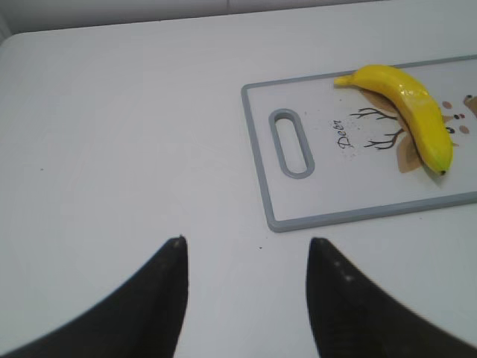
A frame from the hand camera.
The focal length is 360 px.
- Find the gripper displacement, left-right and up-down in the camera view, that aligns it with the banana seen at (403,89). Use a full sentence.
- To aim the arm at the banana seen at (403,89), jog it 20 cm to the right and 0 cm up.
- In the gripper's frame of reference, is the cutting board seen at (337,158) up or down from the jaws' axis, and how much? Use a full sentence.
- The up/down move of the end effector in its own frame that lines it up with the cutting board seen at (337,158) is 7 cm down.
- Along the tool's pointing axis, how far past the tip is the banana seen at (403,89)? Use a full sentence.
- The approach depth from the fingertips to the banana seen at (403,89) is about 36 cm.
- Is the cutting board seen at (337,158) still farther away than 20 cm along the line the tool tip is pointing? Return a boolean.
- true
